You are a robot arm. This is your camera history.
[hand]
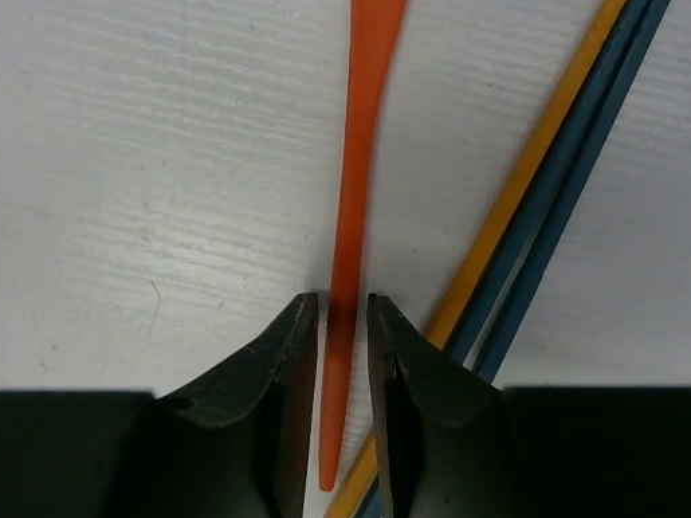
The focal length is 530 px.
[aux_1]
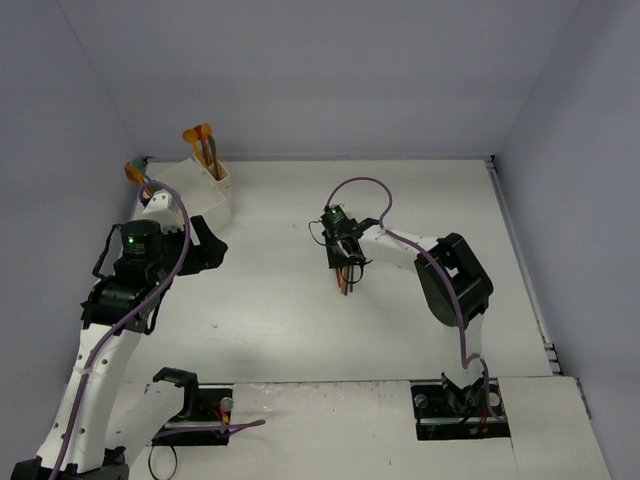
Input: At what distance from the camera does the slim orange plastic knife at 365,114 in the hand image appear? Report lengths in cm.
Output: 12.8 centimetres
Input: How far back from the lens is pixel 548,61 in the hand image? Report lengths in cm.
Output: 12.1 centimetres
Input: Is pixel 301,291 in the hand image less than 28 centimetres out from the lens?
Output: yes
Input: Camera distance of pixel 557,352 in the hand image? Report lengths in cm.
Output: 15.2 centimetres
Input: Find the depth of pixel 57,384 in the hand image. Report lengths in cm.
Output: 17.0 centimetres
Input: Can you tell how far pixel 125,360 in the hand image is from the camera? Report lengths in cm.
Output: 16.4 centimetres
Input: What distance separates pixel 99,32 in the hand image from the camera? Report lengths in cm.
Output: 12.5 centimetres
